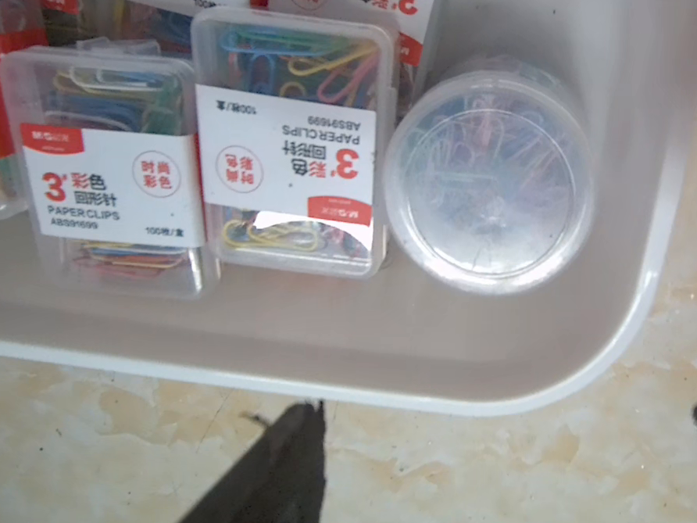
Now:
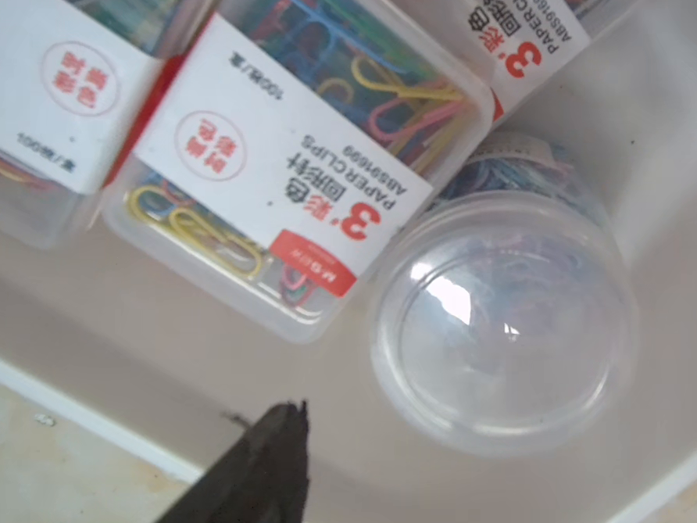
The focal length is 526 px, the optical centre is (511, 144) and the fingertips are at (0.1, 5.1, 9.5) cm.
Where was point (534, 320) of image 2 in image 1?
[506, 166]
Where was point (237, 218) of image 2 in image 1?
[279, 207]
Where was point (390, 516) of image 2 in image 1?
[505, 370]
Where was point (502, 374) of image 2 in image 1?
[512, 221]
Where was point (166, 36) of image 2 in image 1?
[184, 119]
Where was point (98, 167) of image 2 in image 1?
[194, 224]
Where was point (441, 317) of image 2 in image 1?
[440, 202]
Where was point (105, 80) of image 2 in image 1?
[168, 166]
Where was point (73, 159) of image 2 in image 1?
[179, 227]
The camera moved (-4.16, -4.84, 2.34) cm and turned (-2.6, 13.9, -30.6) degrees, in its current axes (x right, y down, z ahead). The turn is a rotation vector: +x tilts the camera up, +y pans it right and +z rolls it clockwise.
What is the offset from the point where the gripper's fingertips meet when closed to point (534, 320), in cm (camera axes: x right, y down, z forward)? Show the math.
Match in image 1: (506, 166)
Lens distortion: small
With the camera's turn undone = (506, 166) rotated by (2.6, -13.9, 30.6) degrees = (377, 103)
Disparity in y = 103 - 320 = -217 px
Pixels from centre = 103 - 144 = -41 px
Depth = (focal length × move down - pixels from centre × move ahead) / disparity = (526 × (-4.84) - (-41) × 2.34) / (-217) = (-2545.84 - (-95.94)) / (-217) = -2449.9 / (-217) = 11.3 cm
Right of the camera ≈ 0.5 cm
Down from the camera ≈ 3.5 cm
Offset = (right, down, depth) - fingertips = (0.5, 3.5, 11.3) - (0.1, 5.1, 9.5) = (0.4, -1.6, 1.8) cm
Would the fingertips close on that exact spot? no
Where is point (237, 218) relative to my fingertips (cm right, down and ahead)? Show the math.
Match in image 1: (279, 207)
Lens distortion: small
With the camera's turn undone = (279, 207) rotated by (2.6, -13.9, 30.6) degrees = (117, 8)
Disparity in y = 8 - 218 = -210 px
Pixels from centre = 8 - 144 = -136 px
Depth = (focal length × move down - pixels from centre × move ahead) / disparity = (526 × (-4.84) - (-136) × 2.34) / (-210) = (-2545.84 - (-318.24)) / (-210) = -2227.6 / (-210) = 10.6 cm
Right of the camera = (x - centre x) × depth / focal length = (237 - 511) × 10.6 / 526 = -5.5 cm
Down from the camera = (y - centre y) × depth / focal length = (218 - 144) × 10.6 / 526 = 1.5 cm
Offset = (right, down, depth) - fingertips = (-5.5, 1.5, 10.6) - (0.1, 5.1, 9.5) = (-5.6, -3.6, 1.1) cm
Would the fingertips close on that exact spot? no
